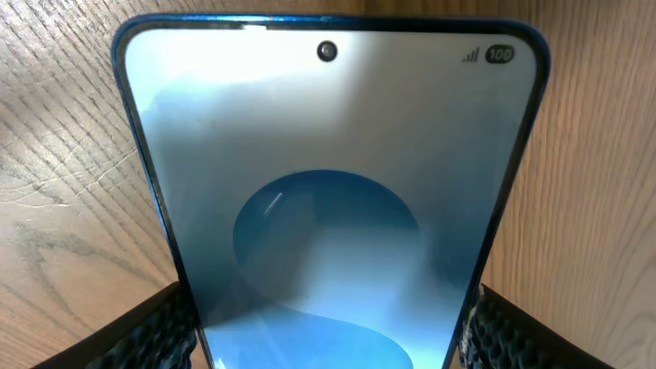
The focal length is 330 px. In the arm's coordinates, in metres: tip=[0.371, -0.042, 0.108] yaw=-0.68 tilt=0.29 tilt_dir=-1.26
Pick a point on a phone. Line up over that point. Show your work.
Phone: at (331, 128)
Where the gripper would land: (327, 302)
Offset right in the image ≈ 0.001 m
Offset up in the image ≈ 0.052 m
Image right, in the arm's axes = (cos(yaw), sin(yaw)) = (cos(-0.68), sin(-0.68)) = (0.778, -0.629)
Image up, in the arm's axes = (-sin(yaw), cos(yaw)) = (0.629, 0.778)
Move = offset right × image right + offset up × image up = 0.001 × (0.778, -0.629) + 0.052 × (0.629, 0.778) = (0.033, 0.040) m
Goal = tip + move = (0.371, -0.042) + (0.033, 0.040) = (0.404, -0.002) m
Distance to move = √(0.033² + 0.040²) = 0.052 m
Lined up already (within 0.02 m)? 0.052 ≥ 0.02, so no
